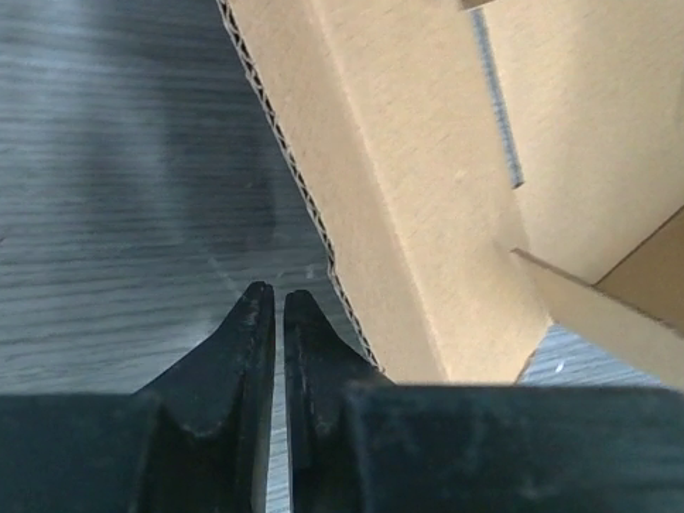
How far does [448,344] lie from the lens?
0.200m

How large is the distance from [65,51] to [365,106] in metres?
0.076

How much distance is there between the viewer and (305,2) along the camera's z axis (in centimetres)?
14.3

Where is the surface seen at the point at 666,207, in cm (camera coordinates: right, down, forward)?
(12.9, -2.0, 25.4)

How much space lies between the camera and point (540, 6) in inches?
7.56

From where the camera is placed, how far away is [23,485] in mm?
30

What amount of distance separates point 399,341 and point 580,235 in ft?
0.290

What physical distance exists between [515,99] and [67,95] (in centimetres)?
13.4

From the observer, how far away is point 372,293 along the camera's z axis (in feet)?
0.570

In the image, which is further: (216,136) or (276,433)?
(276,433)

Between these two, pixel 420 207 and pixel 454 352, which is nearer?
pixel 420 207

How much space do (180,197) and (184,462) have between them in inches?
4.24

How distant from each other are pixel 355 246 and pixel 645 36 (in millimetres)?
142

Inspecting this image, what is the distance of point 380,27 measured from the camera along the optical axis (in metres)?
0.158

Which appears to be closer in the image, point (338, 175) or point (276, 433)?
point (338, 175)

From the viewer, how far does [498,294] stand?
0.210m

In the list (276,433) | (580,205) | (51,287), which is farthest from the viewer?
(580,205)

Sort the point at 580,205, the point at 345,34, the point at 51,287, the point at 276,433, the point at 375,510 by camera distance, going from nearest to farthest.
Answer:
the point at 375,510 → the point at 51,287 → the point at 345,34 → the point at 276,433 → the point at 580,205

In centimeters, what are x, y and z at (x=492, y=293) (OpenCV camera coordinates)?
(4.9, 1.2, 20.9)

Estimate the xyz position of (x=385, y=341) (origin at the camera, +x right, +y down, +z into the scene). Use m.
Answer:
(0.012, 0.024, 0.181)

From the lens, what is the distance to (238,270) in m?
0.157

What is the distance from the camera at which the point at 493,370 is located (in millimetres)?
216

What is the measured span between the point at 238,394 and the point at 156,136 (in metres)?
0.076
